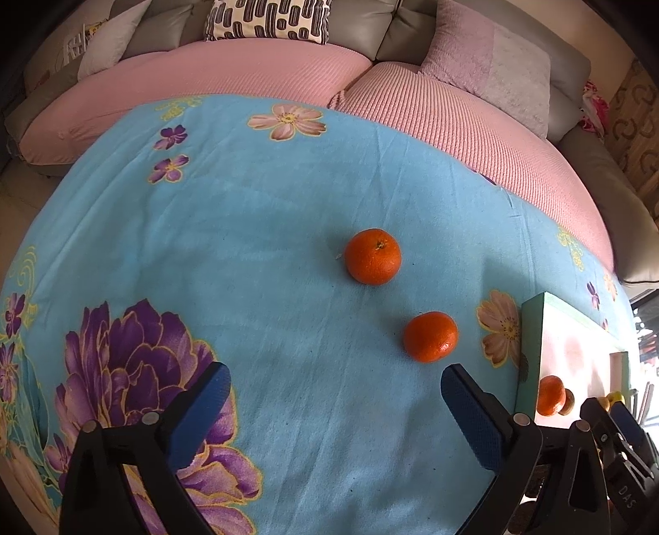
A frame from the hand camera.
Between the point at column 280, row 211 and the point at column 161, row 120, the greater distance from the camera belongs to the point at column 161, row 120.
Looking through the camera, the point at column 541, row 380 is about 139 mm away.
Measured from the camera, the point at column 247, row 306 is 155 mm away.
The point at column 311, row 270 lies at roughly 175 mm from the camera.
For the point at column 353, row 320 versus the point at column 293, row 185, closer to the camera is the point at column 353, row 320.
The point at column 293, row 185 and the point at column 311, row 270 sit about 81 mm from each other.
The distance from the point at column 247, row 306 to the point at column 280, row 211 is 80 mm.
